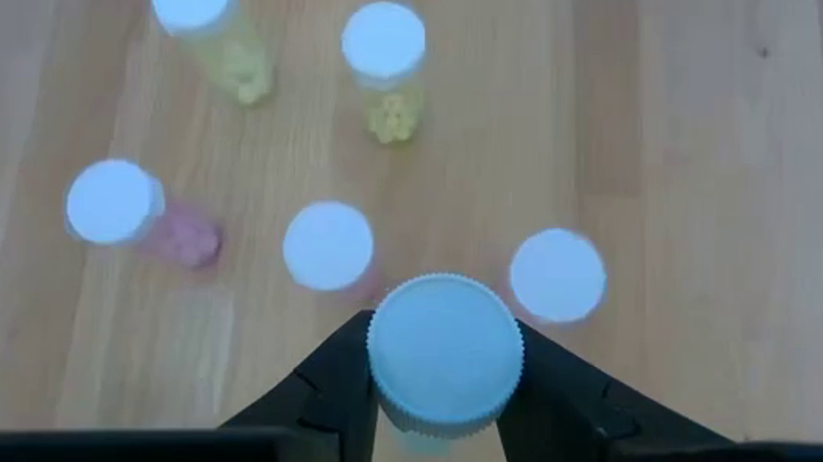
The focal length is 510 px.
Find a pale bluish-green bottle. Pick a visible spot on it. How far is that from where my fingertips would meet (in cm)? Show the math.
Where the fingertips would meet: at (440, 339), depth: about 11.0 cm
Pale bluish-green bottle: at (444, 353), depth: about 8.6 cm
Ahead = object depth - fingertip depth = 8.6 - 11.0 = -2.4 cm
Right of the fingertips: about -0.2 cm
Down from the fingertips: about -0.2 cm
Straight-line distance = sqrt(ahead^2 + right^2 + down^2) = sqrt((-2.4)^2 + (-0.2)^2 + (-0.2)^2) = 2.4 cm
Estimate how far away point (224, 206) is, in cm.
21.6
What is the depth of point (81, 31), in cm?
28.7
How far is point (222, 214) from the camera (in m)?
0.22
